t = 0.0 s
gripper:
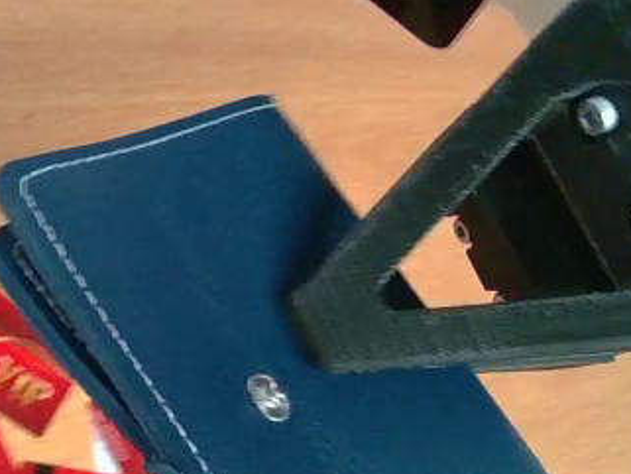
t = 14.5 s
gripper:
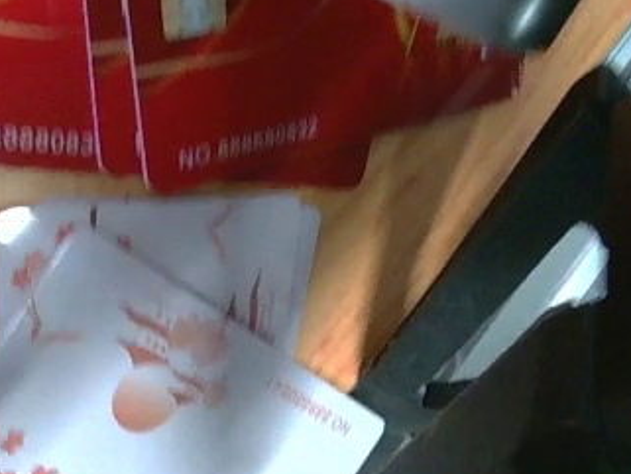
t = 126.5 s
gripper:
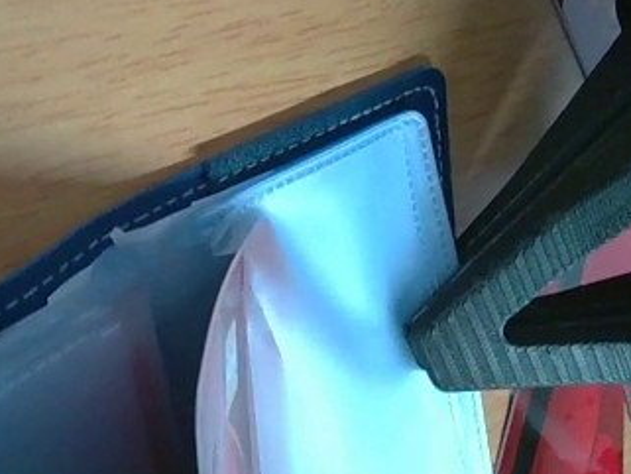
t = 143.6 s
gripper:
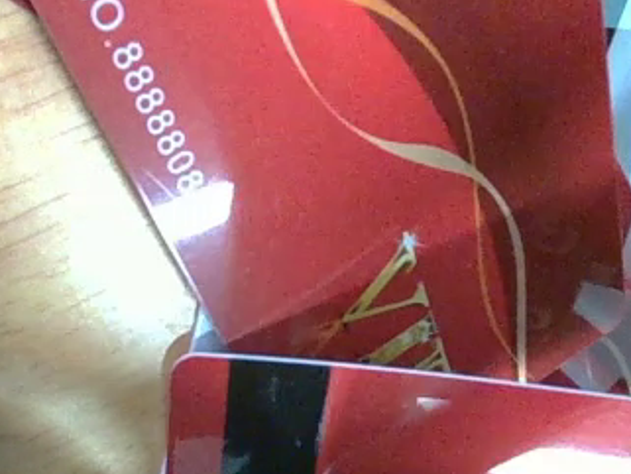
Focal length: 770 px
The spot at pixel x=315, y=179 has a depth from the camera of 80mm.
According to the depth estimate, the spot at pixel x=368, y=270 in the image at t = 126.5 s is 134mm from the camera.
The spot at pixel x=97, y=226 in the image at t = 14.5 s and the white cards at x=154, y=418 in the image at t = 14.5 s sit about 36mm from each other.
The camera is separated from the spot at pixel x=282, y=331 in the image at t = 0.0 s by 136mm.
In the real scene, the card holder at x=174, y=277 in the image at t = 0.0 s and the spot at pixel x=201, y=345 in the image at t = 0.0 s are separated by 12mm, point to point.
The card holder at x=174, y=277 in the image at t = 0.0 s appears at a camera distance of 127mm.
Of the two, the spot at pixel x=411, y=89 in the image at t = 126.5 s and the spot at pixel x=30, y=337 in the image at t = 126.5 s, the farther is the spot at pixel x=411, y=89 in the image at t = 126.5 s.
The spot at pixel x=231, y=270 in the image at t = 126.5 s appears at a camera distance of 107mm.
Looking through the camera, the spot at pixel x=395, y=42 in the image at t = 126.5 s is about 142mm away.
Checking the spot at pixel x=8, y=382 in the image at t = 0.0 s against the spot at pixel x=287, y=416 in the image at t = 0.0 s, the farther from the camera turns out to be the spot at pixel x=8, y=382 in the image at t = 0.0 s.
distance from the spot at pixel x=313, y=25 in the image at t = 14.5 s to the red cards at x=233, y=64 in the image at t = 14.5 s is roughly 16mm
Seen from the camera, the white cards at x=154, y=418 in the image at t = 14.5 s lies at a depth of 127mm.
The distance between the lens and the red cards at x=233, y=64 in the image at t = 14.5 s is 119mm.
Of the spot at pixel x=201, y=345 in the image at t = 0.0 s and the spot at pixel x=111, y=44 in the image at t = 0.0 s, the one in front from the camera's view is the spot at pixel x=201, y=345 in the image at t = 0.0 s.
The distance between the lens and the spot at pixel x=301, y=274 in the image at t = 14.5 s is 140mm.
